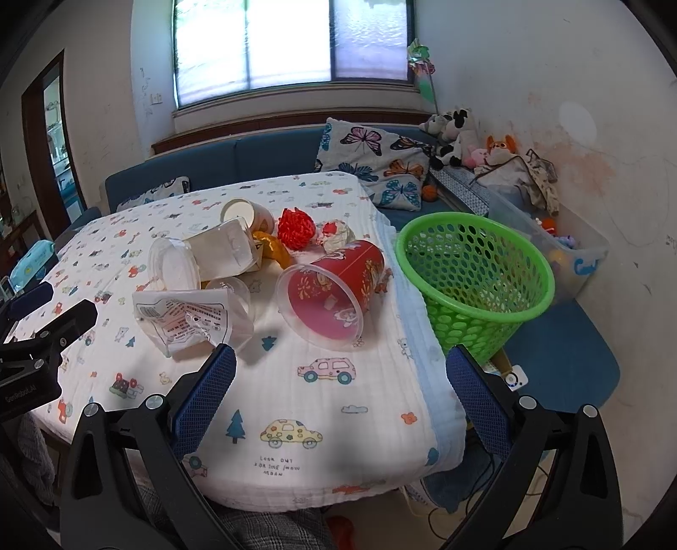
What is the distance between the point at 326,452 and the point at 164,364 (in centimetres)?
19.9

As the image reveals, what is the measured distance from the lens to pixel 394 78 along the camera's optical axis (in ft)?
5.664

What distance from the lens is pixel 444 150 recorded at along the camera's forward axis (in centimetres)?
124.8

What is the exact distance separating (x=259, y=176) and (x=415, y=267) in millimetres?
1177

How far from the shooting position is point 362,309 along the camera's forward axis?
0.758 feet

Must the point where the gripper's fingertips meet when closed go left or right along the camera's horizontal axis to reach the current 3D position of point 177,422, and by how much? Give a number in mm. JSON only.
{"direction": "left", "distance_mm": 51}

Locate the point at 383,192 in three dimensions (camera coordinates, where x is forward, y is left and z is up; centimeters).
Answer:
(119.4, -20.2, 38.4)

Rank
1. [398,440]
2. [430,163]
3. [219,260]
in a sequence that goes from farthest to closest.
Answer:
[430,163]
[219,260]
[398,440]

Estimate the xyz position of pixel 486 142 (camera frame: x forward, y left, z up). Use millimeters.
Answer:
(1065, -746, 667)

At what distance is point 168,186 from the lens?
1.233 metres

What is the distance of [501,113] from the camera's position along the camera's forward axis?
35.99 inches

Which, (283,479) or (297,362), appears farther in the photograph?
(297,362)

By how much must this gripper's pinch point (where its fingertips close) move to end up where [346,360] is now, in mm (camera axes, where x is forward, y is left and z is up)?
(113, -5, -48)

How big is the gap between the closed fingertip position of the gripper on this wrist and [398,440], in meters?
0.120

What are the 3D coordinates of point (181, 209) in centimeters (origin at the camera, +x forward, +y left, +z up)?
(56.7, 41.0, 16.4)

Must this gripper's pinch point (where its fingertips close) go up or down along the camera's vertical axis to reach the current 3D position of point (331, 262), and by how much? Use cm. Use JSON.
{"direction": "up", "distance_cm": 4.6}

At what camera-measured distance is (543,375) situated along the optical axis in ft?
1.527

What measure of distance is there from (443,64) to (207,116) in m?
1.833

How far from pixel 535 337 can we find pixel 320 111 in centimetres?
170.9

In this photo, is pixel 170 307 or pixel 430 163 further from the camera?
pixel 430 163

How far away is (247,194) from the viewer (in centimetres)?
60.2

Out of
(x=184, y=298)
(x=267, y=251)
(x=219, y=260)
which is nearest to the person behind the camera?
(x=184, y=298)

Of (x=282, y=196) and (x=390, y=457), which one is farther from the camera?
(x=282, y=196)

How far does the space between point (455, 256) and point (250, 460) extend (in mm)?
506

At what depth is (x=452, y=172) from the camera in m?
1.173

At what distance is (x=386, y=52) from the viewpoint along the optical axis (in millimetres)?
1566

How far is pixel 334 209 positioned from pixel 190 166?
1.258 m
